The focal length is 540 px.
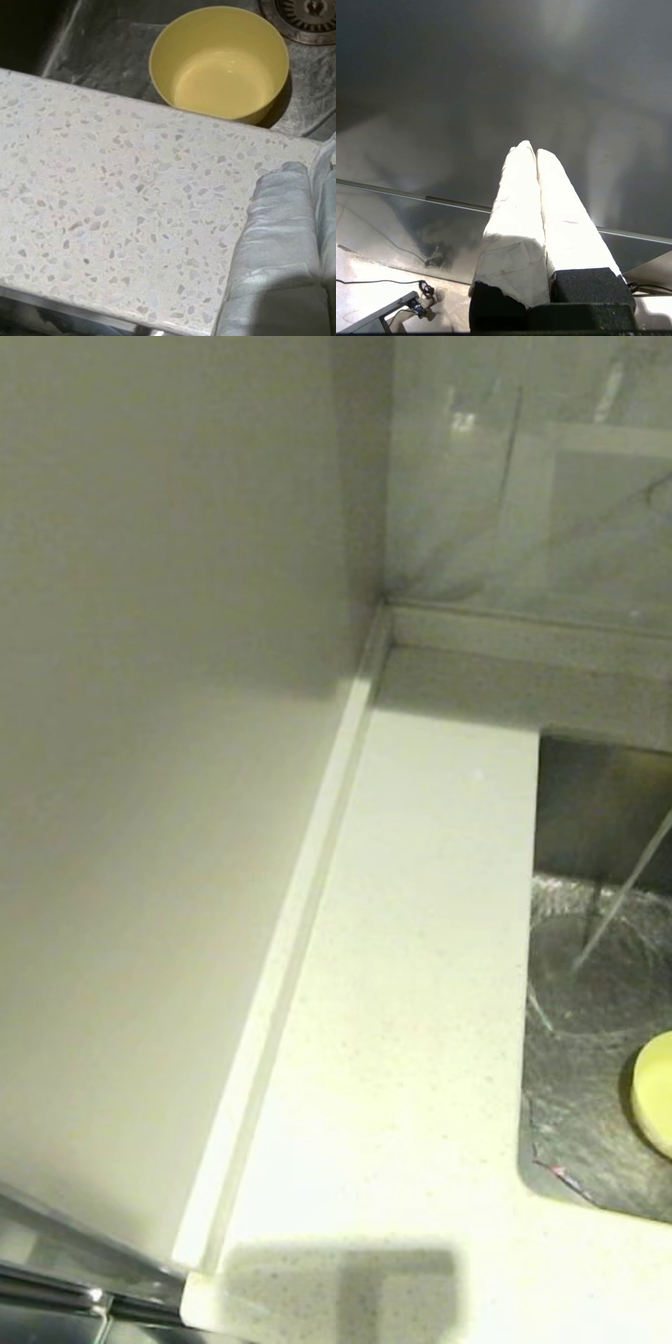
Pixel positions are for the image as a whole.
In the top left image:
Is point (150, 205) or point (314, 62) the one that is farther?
point (314, 62)

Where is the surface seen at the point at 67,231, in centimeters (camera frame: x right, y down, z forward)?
(-4.2, 2.7, 23.7)

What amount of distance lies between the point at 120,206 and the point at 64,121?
2.01 inches

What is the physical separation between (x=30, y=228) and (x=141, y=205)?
48mm

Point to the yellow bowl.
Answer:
(220,74)

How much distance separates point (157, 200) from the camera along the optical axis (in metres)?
0.234

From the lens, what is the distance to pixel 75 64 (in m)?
0.520

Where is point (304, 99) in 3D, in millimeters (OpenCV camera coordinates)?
(120, -60, 468)

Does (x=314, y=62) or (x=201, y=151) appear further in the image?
(x=314, y=62)

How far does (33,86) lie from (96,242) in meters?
0.085

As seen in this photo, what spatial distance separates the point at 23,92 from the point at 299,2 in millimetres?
333

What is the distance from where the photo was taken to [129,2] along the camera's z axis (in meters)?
0.545

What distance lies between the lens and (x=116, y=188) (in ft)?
0.789

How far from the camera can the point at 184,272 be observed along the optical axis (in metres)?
0.218

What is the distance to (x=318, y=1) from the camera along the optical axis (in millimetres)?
508

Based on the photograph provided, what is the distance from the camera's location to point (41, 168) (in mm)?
251

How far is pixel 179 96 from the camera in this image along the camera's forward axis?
0.490m
